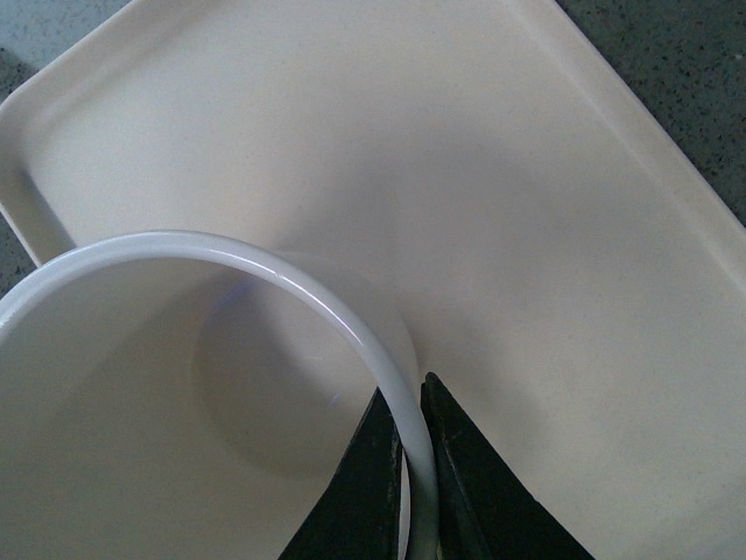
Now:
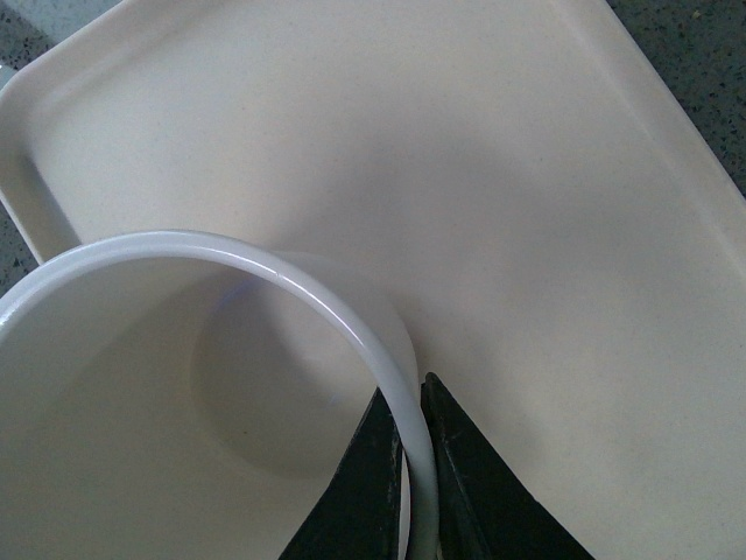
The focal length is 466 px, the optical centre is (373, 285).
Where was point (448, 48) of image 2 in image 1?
[408, 43]
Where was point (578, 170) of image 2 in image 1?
[537, 146]
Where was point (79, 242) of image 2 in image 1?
[76, 245]
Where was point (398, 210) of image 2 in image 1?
[371, 195]
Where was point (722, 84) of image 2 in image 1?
[663, 57]
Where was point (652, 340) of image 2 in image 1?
[620, 298]
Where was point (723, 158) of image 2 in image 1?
[671, 124]
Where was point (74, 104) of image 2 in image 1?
[65, 119]
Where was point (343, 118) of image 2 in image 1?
[315, 114]
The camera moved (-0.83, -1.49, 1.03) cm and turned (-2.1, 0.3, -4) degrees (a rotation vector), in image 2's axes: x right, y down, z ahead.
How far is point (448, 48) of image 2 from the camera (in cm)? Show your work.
Match in image 1: (408, 43)
Lens distortion: small
Corrected for the turn = (408, 43) rotated by (2.1, -0.3, 4) degrees = (424, 24)
Parallax in x = 424 − 448 = -24 px
Pixels from centre = 424 − 373 = 51 px
Depth = (focal length × move right − pixels from centre × move ahead) / parallax = (466 × (-0.83) − 51 × 1.03) / (-24) = (-386.78 − 52.53) / (-24) = -439.31 / (-24) = 18.3 cm
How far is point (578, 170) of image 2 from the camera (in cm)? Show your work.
Match in image 1: (537, 146)
Lens distortion: small
Corrected for the turn = (537, 146) rotated by (2.1, -0.3, 4) degrees = (546, 139)
Parallax in x = 546 − 578 = -32 px
Pixels from centre = 546 − 373 = 173 px
Depth = (focal length × move right − pixels from centre × move ahead) / parallax = (466 × (-0.83) − 173 × 1.03) / (-32) = (-386.78 − 178.19) / (-32) = -564.97 / (-32) = 17.7 cm
